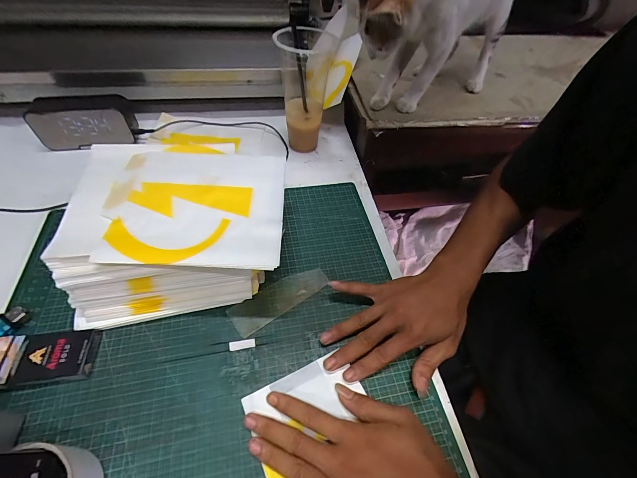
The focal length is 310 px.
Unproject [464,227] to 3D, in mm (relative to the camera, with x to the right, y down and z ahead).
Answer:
(191, -16, 399)

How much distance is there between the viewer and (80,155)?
1.718 feet

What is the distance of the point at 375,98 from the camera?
482 millimetres

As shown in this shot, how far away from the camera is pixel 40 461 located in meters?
0.240

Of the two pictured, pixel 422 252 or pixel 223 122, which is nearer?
pixel 223 122

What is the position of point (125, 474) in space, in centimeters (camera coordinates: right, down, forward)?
(-16.6, 20.3, 26.3)

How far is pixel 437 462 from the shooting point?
244mm

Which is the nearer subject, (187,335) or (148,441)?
(148,441)

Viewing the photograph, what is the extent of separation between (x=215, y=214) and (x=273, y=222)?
0.065 metres

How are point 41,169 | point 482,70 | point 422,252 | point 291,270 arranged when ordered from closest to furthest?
1. point 291,270
2. point 41,169
3. point 482,70
4. point 422,252

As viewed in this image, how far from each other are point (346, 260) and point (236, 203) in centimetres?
16.1

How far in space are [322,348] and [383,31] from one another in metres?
0.356

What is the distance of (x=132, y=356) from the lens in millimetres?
323

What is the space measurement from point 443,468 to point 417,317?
0.128 metres

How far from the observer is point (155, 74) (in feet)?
1.765

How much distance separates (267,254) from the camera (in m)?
0.308

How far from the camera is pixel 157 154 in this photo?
39.5 cm

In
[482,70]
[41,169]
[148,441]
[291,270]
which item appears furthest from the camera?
[482,70]

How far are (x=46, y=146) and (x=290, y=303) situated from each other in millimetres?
514

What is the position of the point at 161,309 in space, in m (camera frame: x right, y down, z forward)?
(-0.176, 0.078, 0.341)

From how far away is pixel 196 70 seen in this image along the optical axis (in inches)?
21.17

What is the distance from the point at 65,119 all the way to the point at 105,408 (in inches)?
18.05

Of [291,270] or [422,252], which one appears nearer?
[291,270]
